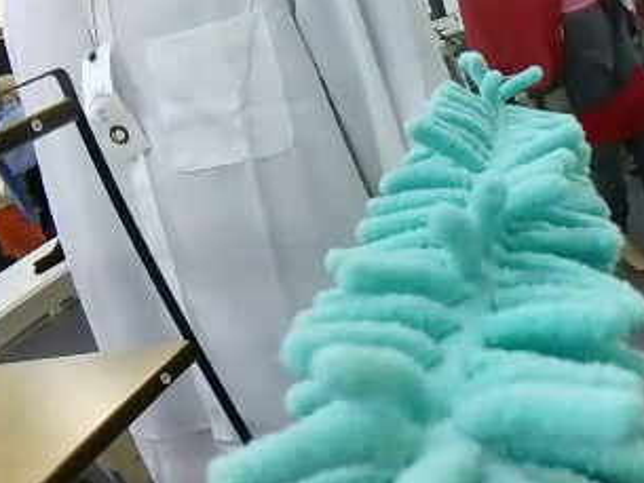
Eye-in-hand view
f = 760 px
From the lens, pixel (7, 406) is about 56 cm away.
From the lens, pixel (305, 79) is about 66 cm away.
From the lens, pixel (307, 85) is about 66 cm away.
From the lens, pixel (286, 81) is about 66 cm away.
From the lens, pixel (604, 28) is about 219 cm away.
